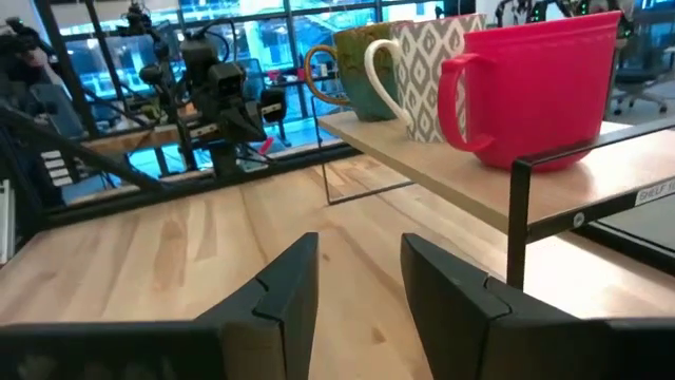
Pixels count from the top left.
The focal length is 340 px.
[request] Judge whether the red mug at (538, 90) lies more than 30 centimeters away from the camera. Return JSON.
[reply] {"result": false}
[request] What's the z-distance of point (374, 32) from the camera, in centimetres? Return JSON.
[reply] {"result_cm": 38.0}
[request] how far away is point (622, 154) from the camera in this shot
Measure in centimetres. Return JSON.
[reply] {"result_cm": 23.4}
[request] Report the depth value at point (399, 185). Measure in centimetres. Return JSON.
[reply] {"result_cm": 62.0}
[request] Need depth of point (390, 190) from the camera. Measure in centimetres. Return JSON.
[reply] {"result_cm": 60.7}
